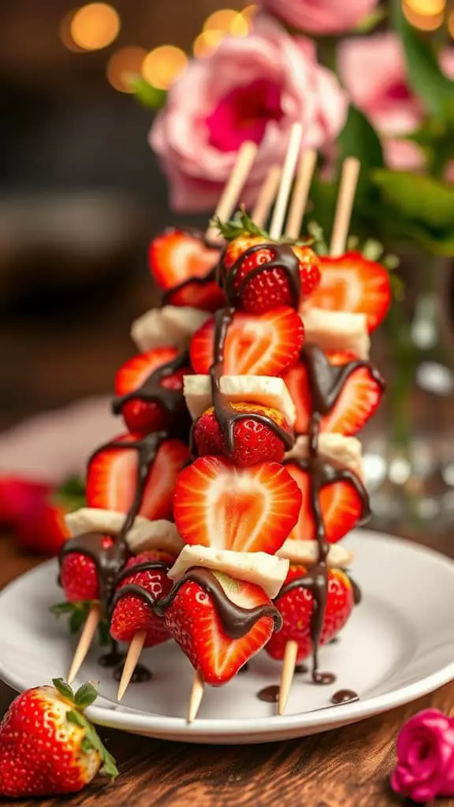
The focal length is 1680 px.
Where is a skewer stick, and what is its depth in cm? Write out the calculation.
Position in the image: (286, 180)
Endpoints: (273, 240), (298, 124)
Size in the image = √((298 − 273)² + (240 − 124)²) = 119 px
Real size ≈ 3.9 cm
Depth = focal length × real size ÷ size in the image = 1680 × 3.9 ÷ 119 = 55.1 cm
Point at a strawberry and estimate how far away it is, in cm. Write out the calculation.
Position in the image: (235, 505)
Endpoints: (173, 500), (298, 510)
Size in the image = √((298 − 173)² + (510 − 500)²) = 125 px
Real size ≈ 3.7 cm
Depth = focal length × real size ÷ size in the image = 1680 × 3.7 ÷ 125 = 49.7 cm
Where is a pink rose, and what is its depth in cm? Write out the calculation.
Position in the image: (243, 113)
Endpoints: (165, 169), (314, 60)
Size in the image = √((314 − 165)² + (169 − 60)²) = 185 px
Real size ≈ 7.1 cm
Depth = focal length × real size ÷ size in the image = 1680 × 7.1 ÷ 185 = 64.5 cm
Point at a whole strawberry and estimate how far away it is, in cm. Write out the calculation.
Position in the image: (266, 278)
Endpoints: (219, 226), (306, 299)
Size in the image = √((306 − 219)² + (299 − 226)²) = 114 px
Real size ≈ 3.5 cm
Depth = focal length × real size ÷ size in the image = 1680 × 3.5 ÷ 114 = 51.6 cm
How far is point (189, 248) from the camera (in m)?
0.59
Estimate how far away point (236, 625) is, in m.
0.47
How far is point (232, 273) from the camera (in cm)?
51.6
